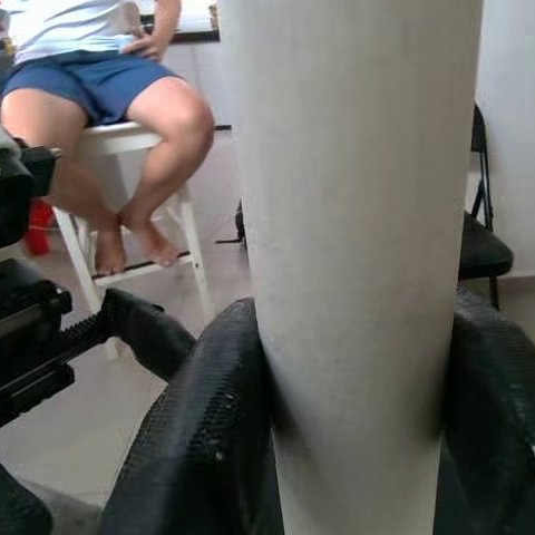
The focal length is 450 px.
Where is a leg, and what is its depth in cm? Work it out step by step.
Pixel: (39, 117)
Edges: (26, 88), (124, 256)
Apparent span = sqrt((124 - 26)^2 + (256 - 88)^2) = 194 px
True span ≈ 41.6 cm
Depth = focal length * true span / apparent span = 450 * 41.6 / 194 = 96.5 cm
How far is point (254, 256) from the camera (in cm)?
6.8
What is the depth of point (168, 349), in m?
0.18
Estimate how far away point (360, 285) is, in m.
0.06
